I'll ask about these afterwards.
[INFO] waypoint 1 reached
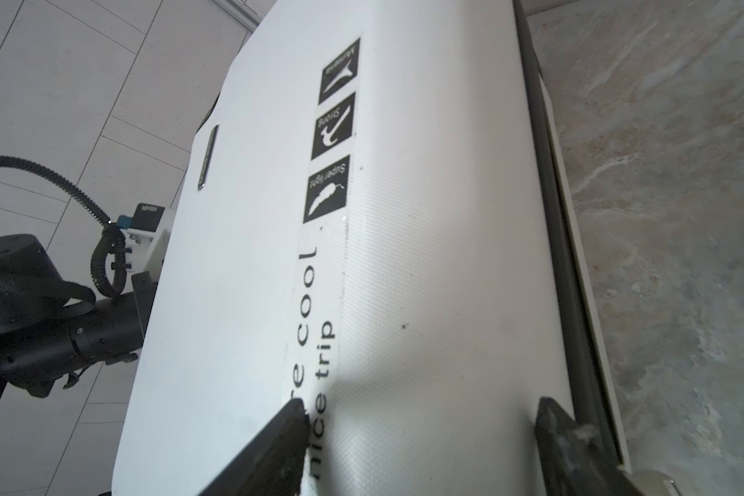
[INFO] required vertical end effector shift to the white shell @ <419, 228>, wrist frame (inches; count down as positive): -2
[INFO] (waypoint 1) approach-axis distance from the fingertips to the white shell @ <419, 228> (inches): 1
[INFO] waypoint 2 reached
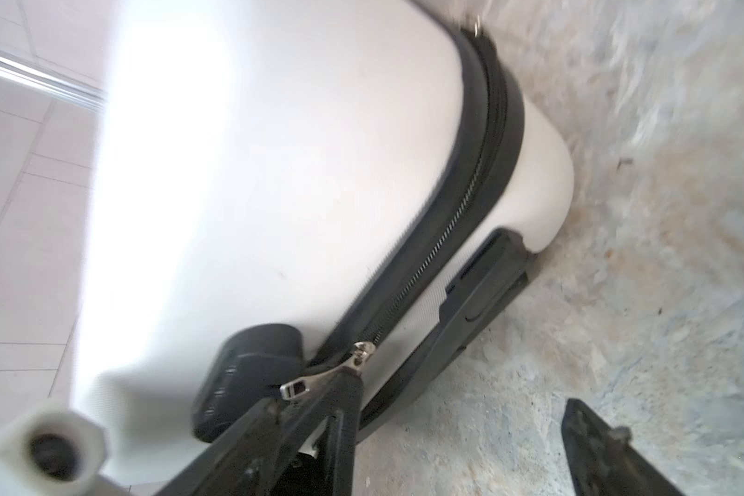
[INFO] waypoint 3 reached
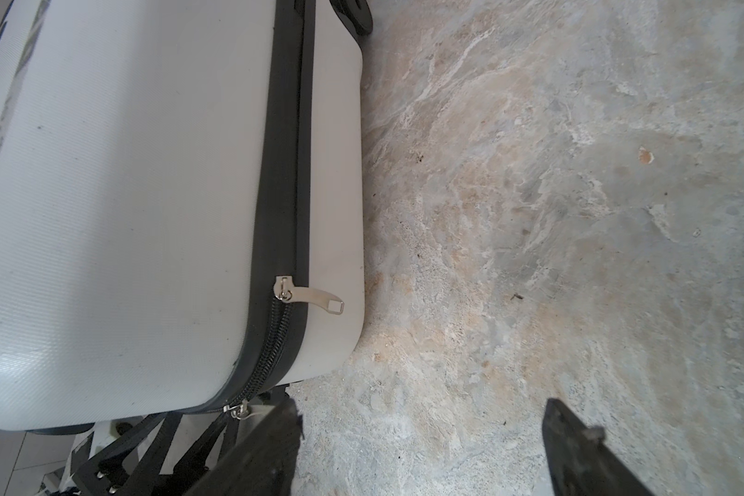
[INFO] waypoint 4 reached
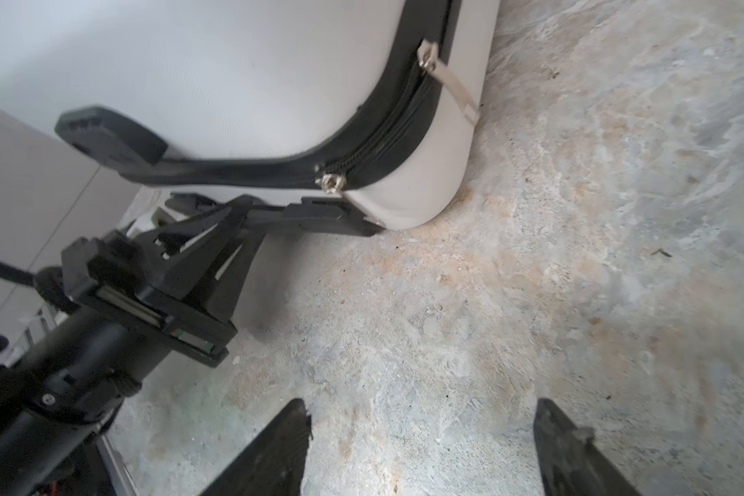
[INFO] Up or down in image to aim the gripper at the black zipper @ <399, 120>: up
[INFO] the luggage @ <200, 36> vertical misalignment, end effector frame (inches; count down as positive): -4
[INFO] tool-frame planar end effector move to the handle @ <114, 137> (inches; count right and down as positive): -5, -3
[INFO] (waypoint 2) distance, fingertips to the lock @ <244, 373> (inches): 3
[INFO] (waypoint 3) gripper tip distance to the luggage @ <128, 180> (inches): 6
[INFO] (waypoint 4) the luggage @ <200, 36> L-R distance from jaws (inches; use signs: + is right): -2
